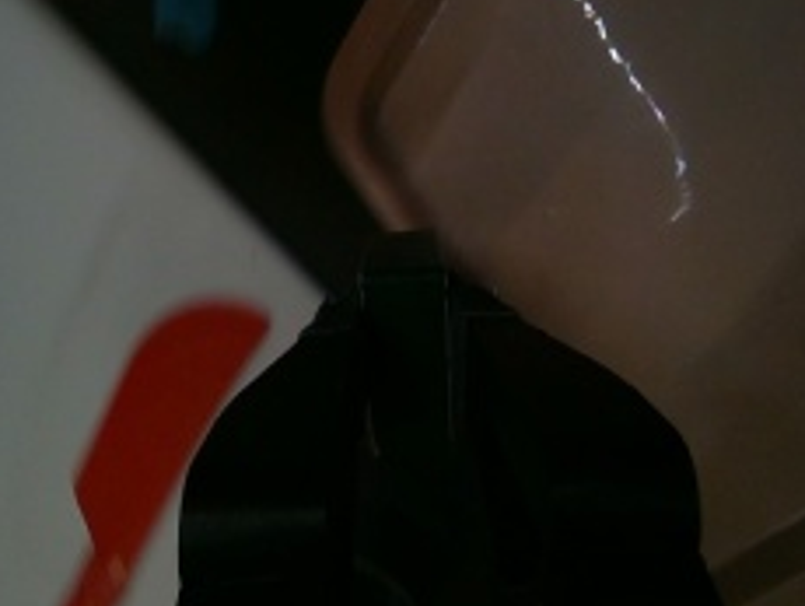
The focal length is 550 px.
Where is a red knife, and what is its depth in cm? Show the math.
Pixel: (180, 373)
Edges: (81, 467), (158, 508)
Size in the image = sqrt((158 - 81)^2 + (508 - 467)^2) = 87 px
Real size: about 4.1 cm
Depth = focal length * real size / size in the image = 550 * 4.1 / 87 = 25.9 cm
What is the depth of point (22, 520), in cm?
26.9
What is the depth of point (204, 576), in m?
0.07
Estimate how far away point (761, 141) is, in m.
0.18
